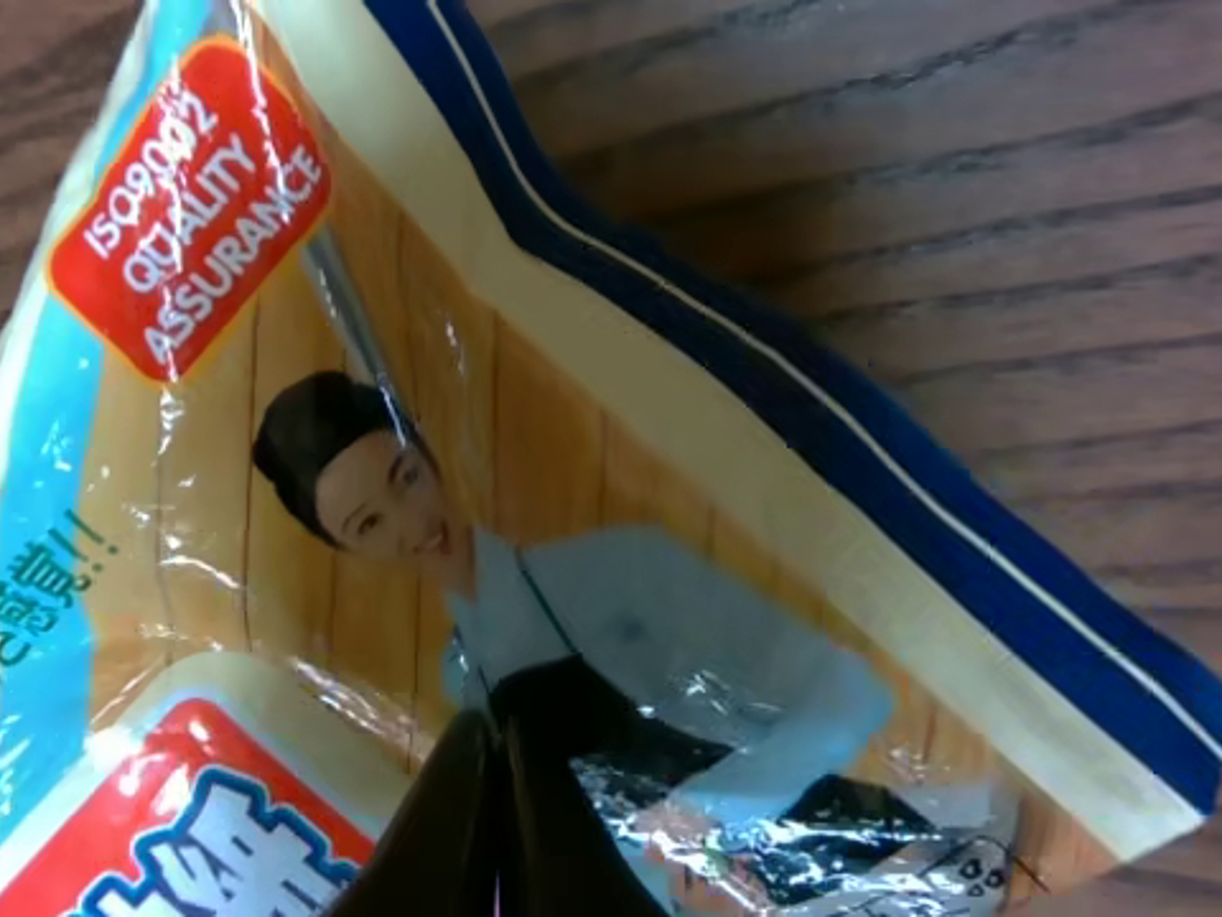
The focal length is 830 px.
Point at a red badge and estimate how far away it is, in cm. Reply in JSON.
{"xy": [215, 187], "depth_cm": 9.3}
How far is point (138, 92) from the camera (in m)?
0.095
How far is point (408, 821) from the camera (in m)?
0.067
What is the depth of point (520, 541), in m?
0.096
